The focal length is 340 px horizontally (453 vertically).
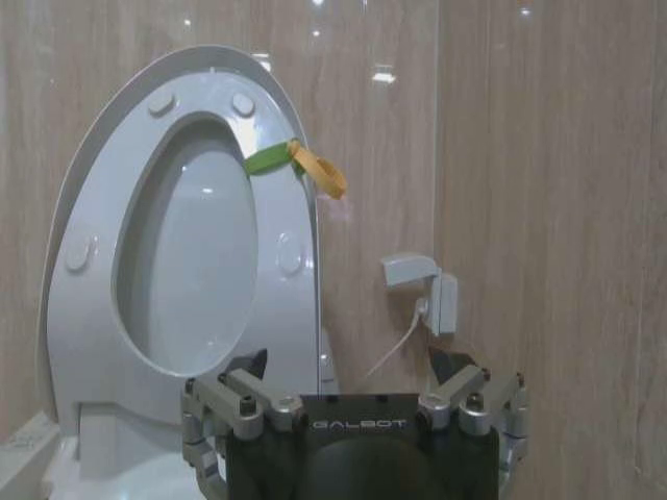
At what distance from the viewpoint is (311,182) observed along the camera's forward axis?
1.711ft

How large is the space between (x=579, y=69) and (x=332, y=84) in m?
0.552

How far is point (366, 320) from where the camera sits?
85.2 centimetres

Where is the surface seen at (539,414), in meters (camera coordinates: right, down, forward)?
(0.317, 0.186, 0.522)

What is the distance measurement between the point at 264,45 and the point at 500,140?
58.7 cm

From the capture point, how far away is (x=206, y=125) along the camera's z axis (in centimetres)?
56.8

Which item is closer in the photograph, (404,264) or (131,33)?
(404,264)

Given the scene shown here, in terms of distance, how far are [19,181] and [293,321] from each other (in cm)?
79.2

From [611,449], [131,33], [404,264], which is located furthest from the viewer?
[131,33]

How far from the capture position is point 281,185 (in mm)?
511

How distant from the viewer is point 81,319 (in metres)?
0.454

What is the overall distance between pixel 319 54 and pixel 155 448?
0.739 m

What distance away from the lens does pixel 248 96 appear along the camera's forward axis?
55.4 centimetres

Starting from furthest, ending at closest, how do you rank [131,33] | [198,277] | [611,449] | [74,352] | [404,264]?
[131,33] → [404,264] → [198,277] → [74,352] → [611,449]

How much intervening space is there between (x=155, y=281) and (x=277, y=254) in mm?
211

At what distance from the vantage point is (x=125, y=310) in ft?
1.583

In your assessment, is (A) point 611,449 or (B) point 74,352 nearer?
(A) point 611,449

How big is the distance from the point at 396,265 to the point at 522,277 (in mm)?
244

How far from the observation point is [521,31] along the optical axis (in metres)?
0.581

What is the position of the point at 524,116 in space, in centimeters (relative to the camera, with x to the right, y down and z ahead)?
(32.4, -18.0, 57.8)

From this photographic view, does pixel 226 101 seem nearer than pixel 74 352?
No

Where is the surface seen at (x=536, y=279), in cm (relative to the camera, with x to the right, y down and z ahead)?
(32.1, 2.9, 54.0)

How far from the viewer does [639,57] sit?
0.366m
